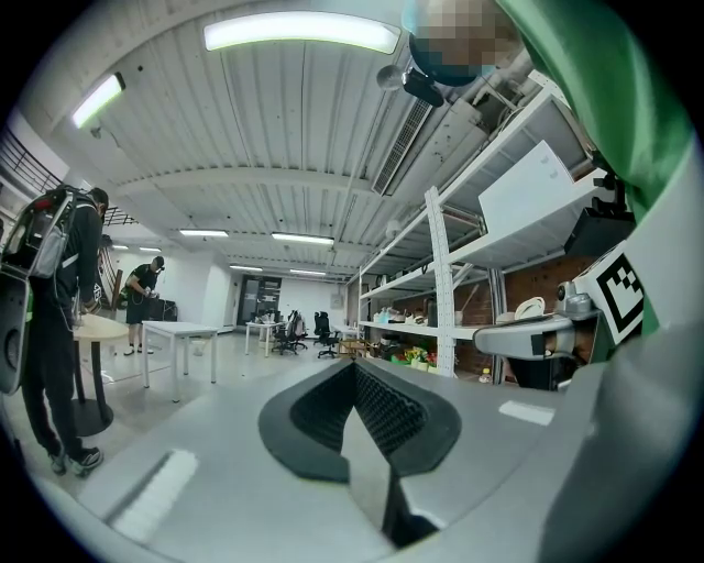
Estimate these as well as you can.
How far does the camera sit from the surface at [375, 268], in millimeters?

2603 millimeters

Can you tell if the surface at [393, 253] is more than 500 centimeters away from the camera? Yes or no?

No

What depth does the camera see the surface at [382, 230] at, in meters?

3.437 meters

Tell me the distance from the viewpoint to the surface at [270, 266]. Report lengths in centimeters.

531.7 centimeters

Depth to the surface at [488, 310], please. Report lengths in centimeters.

115.0 centimeters

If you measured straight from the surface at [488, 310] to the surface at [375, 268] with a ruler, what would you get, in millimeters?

1699 millimeters

